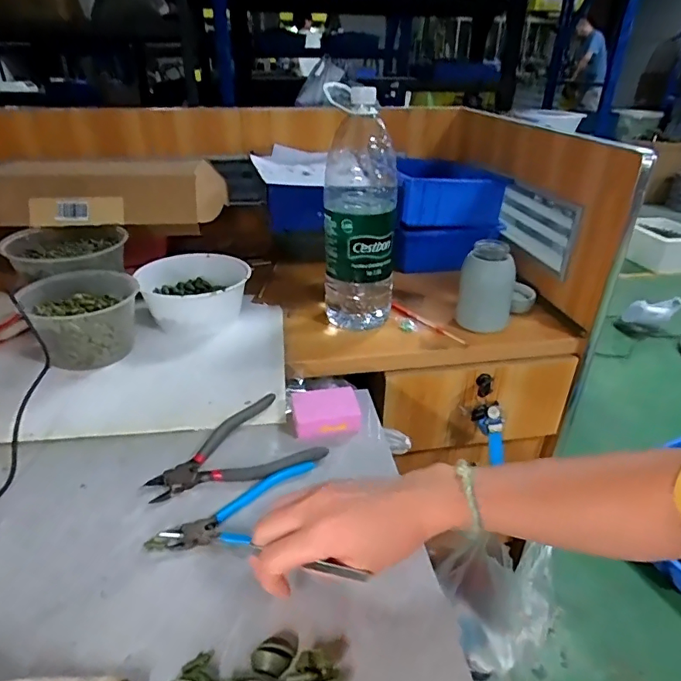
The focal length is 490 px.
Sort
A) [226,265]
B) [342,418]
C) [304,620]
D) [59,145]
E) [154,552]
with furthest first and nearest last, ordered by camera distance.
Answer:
[59,145] → [226,265] → [342,418] → [154,552] → [304,620]

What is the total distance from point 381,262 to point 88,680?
550 mm

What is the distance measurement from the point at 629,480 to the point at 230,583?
1.042ft

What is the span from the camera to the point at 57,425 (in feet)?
1.823

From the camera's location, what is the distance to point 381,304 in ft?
2.505

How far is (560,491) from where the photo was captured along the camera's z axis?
37.1cm

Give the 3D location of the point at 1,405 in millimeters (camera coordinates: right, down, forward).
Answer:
(-394, 76, 570)

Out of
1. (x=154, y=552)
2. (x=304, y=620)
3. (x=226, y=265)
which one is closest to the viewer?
(x=304, y=620)

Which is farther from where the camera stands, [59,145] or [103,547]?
[59,145]

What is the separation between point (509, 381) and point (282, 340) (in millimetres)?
341

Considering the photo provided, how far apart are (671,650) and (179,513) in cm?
116.4

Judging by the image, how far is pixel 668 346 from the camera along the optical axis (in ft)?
7.100

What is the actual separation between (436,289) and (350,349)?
0.261 metres

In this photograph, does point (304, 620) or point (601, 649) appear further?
point (601, 649)

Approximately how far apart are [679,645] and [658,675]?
80 millimetres

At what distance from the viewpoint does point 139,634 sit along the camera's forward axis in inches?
14.34

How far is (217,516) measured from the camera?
1.461 ft

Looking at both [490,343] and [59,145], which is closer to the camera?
[490,343]

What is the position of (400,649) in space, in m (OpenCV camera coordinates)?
(0.043, 0.223, 0.353)

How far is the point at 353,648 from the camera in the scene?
1.162ft

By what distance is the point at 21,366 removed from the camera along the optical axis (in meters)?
0.636

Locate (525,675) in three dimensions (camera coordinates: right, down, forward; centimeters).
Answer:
(38.0, 69.1, 101.0)

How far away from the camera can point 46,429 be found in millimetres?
551
